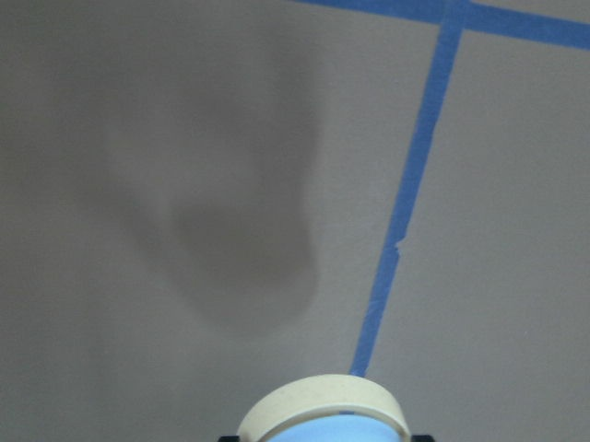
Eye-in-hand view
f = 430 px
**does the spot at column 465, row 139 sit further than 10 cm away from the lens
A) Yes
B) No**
A)

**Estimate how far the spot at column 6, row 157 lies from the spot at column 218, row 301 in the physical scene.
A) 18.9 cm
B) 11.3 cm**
B)

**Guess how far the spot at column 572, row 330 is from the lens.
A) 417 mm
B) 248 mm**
B)

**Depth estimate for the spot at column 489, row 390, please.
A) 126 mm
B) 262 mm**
B)

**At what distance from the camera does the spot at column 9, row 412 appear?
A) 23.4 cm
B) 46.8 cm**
A)

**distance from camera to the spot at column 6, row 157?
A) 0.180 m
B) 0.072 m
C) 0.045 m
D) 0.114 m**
A)

